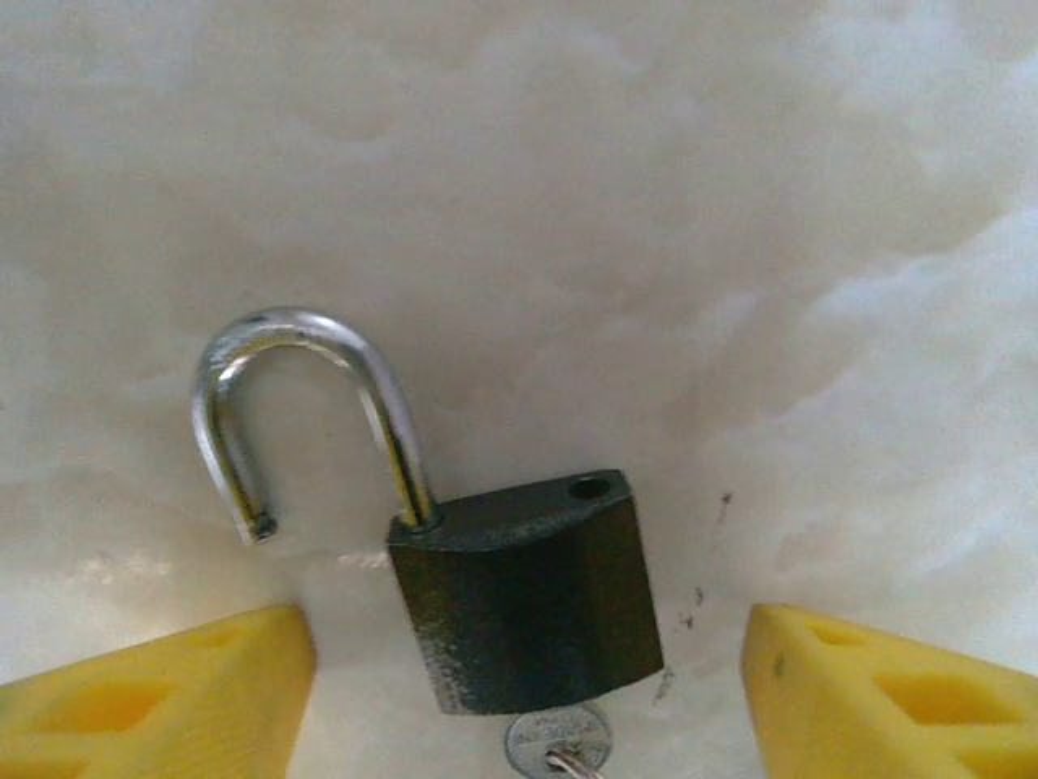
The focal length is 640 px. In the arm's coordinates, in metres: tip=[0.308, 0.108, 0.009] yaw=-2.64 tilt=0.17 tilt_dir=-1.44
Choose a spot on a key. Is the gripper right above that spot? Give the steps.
Key: at (557, 742)
Where the gripper would land: (523, 637)
Error right in the image ≈ 0.006 m
Error up in the image ≈ -0.023 m
Image right, in the arm's axes = (cos(yaw), sin(yaw)) = (cos(-2.64), sin(-2.64)) = (-0.877, -0.481)
Image up, in the arm's axes = (-sin(yaw), cos(yaw)) = (0.481, -0.877)
Move = error right × image right + error up × image up = 0.006 × (-0.877, -0.481) + (-0.023) × (0.481, -0.877) = (-0.016, 0.017) m
New position = tip + move = (0.308, 0.108) + (-0.016, 0.017) = (0.292, 0.125) m
Distance to move = √((-0.016)² + 0.017²) = 0.023 m
Lined up (within 0.02 m)? 0.023 ≥ 0.02, so no
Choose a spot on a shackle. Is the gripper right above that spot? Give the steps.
Shackle: at (294, 323)
Where the gripper would land: (523, 637)
Error right in the image ≈ -0.029 m
Error up in the image ≈ 0.047 m
Image right, in the arm's axes = (cos(yaw), sin(yaw)) = (cos(-2.64), sin(-2.64)) = (-0.877, -0.481)
Image up, in the arm's axes = (-sin(yaw), cos(yaw)) = (0.481, -0.877)
Move = error right × image right + error up × image up = -0.029 × (-0.877, -0.481) + 0.047 × (0.481, -0.877) = (0.048, -0.027) m
New position = tip + move = (0.308, 0.108) + (0.048, -0.027) = (0.356, 0.081) m
Distance to move = √(0.048² + (-0.027)²) = 0.055 m
Lined up (within 0.02 m)? 0.055 ≥ 0.02, so no
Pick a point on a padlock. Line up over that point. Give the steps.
Padlock: at (527, 609)
Where the gripper would land: (523, 637)
Error right in the image ≈ 0.000 m
Error up in the image ≈ 0.013 m
Image right, in the arm's axes = (cos(yaw), sin(yaw)) = (cos(-2.64), sin(-2.64)) = (-0.877, -0.481)
Image up, in the arm's axes = (-sin(yaw), cos(yaw)) = (0.481, -0.877)
Move = error right × image right + error up × image up = 0.000 × (-0.877, -0.481) + 0.013 × (0.481, -0.877) = (0.006, -0.011) m
New position = tip + move = (0.308, 0.108) + (0.006, -0.011) = (0.314, 0.097) m
Distance to move = √(0.006² + (-0.011)²) = 0.013 m
Lined up before the move (within 0.02 m)? 0.013 < 0.02, so yes
